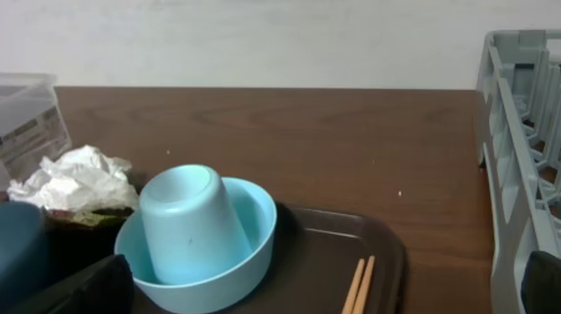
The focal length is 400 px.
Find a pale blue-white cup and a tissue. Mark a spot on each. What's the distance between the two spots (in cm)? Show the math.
Pale blue-white cup: at (196, 240), depth ≈ 26.4 cm
Tissue: at (78, 184), depth ≈ 39.0 cm
Gap in the image plane ≈ 15.6 cm
Depth gap = 39.0 - 26.4 = 12.6 cm
Distance = √(gap in the image plane² + depth gap²) = √(15.6² + 12.6²) = 20.1 cm
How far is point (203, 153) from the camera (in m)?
0.493
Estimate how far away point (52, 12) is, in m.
0.674
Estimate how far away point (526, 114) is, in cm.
48.1
